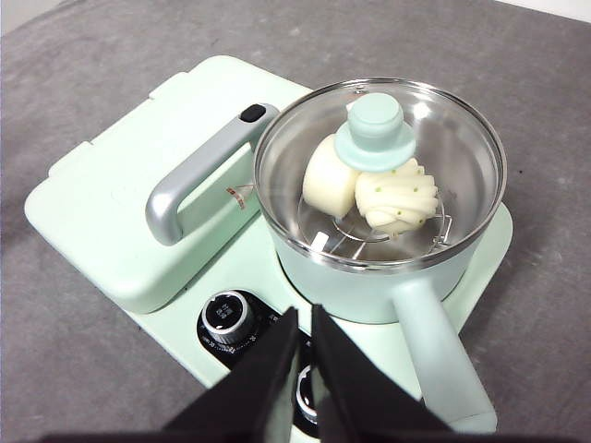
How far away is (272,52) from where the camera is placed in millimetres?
602

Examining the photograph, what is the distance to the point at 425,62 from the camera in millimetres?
551

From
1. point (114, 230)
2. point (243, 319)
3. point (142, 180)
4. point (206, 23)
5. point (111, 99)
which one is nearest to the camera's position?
point (243, 319)

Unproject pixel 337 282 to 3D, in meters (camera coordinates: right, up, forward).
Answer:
(0.021, -0.038, 0.251)

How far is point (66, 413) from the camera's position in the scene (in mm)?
339

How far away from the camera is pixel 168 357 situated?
357 millimetres

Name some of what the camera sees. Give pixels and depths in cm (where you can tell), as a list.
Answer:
- chrome handle (199, 176): 30.0 cm
- small steamer (425, 284): 24.2 cm
- glass lid (461, 147)
- smooth bun (328, 176): 29.2 cm

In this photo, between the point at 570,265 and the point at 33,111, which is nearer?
the point at 570,265

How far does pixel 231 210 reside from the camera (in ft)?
1.095

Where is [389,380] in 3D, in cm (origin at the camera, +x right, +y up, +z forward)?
(1.7, -3.1, 8.0)

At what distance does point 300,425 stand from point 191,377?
4.79 inches

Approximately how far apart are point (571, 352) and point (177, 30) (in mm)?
663

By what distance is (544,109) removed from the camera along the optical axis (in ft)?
1.568

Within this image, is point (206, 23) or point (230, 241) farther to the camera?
point (206, 23)

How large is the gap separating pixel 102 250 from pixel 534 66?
20.88 inches

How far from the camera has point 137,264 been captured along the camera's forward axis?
1.004ft

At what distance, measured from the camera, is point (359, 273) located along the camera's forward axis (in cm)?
23.4

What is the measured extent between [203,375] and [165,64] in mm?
482
